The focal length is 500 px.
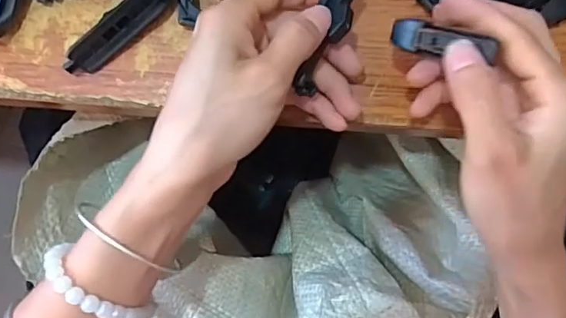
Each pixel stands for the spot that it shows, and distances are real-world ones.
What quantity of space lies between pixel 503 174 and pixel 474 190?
0.051 ft

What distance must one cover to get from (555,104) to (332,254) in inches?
8.84

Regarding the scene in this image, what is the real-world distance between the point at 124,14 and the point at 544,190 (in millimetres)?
228

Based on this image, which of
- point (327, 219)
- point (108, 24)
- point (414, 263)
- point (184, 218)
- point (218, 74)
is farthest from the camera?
point (327, 219)

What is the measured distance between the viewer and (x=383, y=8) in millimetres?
296

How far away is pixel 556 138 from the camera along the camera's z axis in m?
0.210

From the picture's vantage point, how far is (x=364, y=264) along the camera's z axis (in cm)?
37.5

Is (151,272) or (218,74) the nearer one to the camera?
(218,74)

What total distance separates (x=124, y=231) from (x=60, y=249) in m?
0.044

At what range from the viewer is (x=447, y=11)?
243 millimetres

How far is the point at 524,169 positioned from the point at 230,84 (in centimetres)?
13.2

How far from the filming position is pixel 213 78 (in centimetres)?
22.1

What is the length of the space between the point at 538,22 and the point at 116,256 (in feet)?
0.746

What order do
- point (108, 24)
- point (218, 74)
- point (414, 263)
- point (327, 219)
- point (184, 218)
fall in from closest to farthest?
point (218, 74) < point (184, 218) < point (108, 24) < point (414, 263) < point (327, 219)

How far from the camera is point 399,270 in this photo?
38.3 cm

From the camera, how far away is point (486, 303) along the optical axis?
0.978 feet

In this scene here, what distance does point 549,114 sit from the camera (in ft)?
0.696

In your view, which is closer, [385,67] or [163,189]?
[163,189]

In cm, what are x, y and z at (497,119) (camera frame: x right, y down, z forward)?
(9.3, -1.7, 21.3)

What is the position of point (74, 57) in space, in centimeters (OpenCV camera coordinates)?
(-11.3, -5.5, 27.8)

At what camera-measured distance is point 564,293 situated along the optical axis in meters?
0.240

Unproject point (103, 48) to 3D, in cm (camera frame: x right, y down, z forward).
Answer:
(-9.9, -6.1, 28.2)

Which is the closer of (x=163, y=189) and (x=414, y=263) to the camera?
(x=163, y=189)
